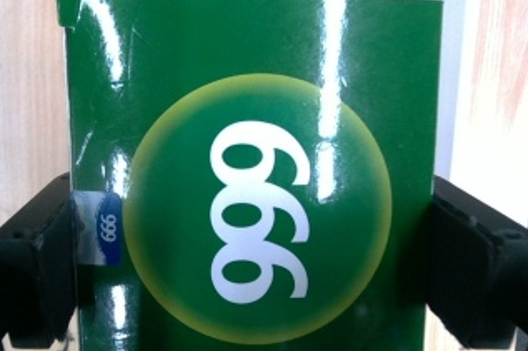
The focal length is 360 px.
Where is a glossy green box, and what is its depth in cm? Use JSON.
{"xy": [252, 97], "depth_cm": 7.3}
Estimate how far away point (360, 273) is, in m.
0.08
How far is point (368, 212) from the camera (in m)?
0.08
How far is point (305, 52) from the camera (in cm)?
7.2
